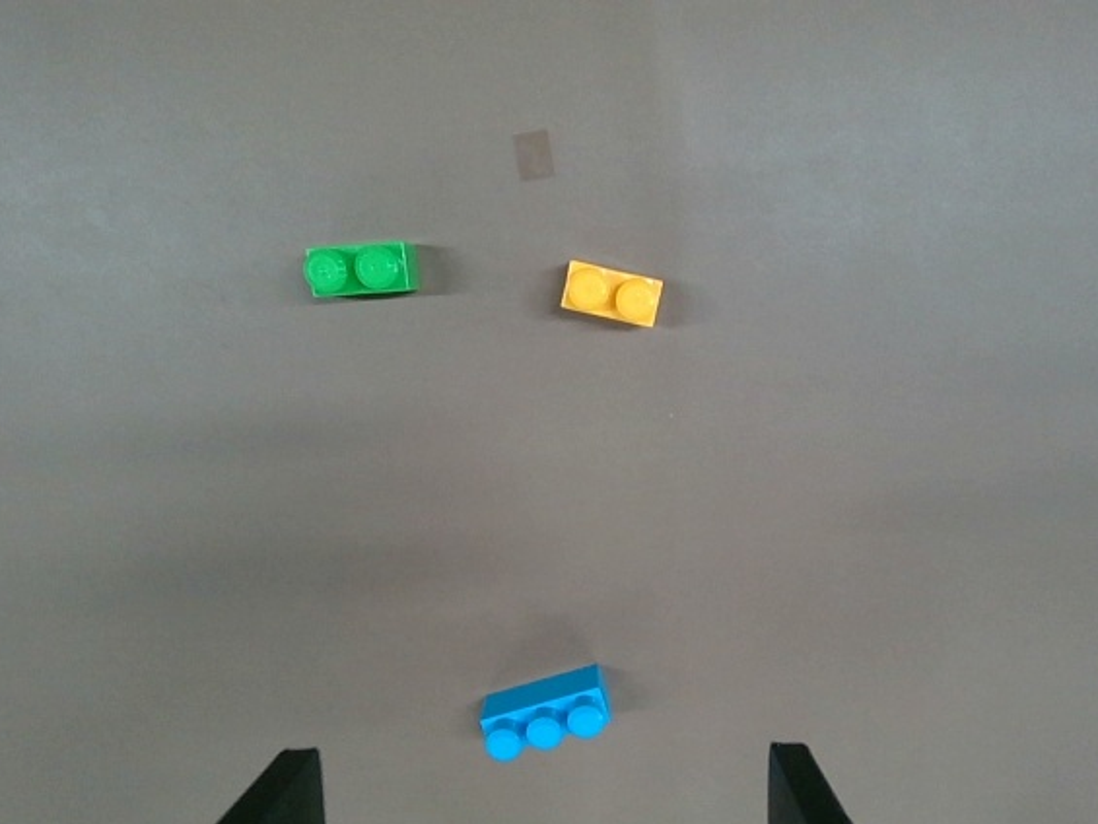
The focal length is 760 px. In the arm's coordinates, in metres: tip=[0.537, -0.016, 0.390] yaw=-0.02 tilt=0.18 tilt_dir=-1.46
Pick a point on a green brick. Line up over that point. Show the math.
Green brick: at (346, 271)
Going straight down, the gripper lands at: (568, 419)
Offset right in the image ~ -0.136 m
Offset up in the image ~ 0.108 m
Image right, in the arm's axes = (cos(yaw), sin(yaw)) = (cos(-0.02), sin(-0.02)) = (1.000, -0.020)
Image up, in the arm's axes = (-sin(yaw), cos(yaw)) = (0.020, 1.000)
Move = offset right * image right + offset up * image up = -0.136 * (1.000, -0.020) + 0.108 * (0.020, 1.000) = (-0.134, 0.111) m
New position = tip + move = (0.537, -0.016) + (-0.134, 0.111) = (0.403, 0.095) m
Length of the move = sqrt((-0.134)**2 + 0.111**2) = 0.174 m
Lined up already (within 0.02 m)? 0.174 >= 0.02, so no
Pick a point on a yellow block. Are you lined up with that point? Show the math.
Yellow block: at (605, 292)
Going straight down, the gripper lands at: (568, 419)
Offset right in the image ~ 0.027 m
Offset up in the image ~ 0.091 m
Image right, in the arm's axes = (cos(yaw), sin(yaw)) = (cos(-0.02), sin(-0.02)) = (1.000, -0.020)
Image up, in the arm's axes = (-sin(yaw), cos(yaw)) = (0.020, 1.000)
Move = offset right * image right + offset up * image up = 0.027 * (1.000, -0.020) + 0.091 * (0.020, 1.000) = (0.029, 0.090) m
New position = tip + move = (0.537, -0.016) + (0.029, 0.090) = (0.566, 0.074) m
Length of the move = sqrt(0.029**2 + 0.090**2) = 0.095 m
Lined up (within 0.02 m)? 0.095 >= 0.02, so no
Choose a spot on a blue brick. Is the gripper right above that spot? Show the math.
Blue brick: at (533, 714)
Going straight down, the gripper lands at: (568, 419)
Offset right in the image ~ -0.034 m
Offset up in the image ~ -0.219 m
Image right, in the arm's axes = (cos(yaw), sin(yaw)) = (cos(-0.02), sin(-0.02)) = (1.000, -0.020)
Image up, in the arm's axes = (-sin(yaw), cos(yaw)) = (0.020, 1.000)
Move = offset right * image right + offset up * image up = -0.034 * (1.000, -0.020) + (-0.219) * (0.020, 1.000) = (-0.038, -0.218) m
New position = tip + move = (0.537, -0.016) + (-0.038, -0.218) = (0.499, -0.234) m
Length of the move = sqrt((-0.038)**2 + (-0.218)**2) = 0.221 m
Lined up (within 0.02 m)? 0.221 >= 0.02, so no
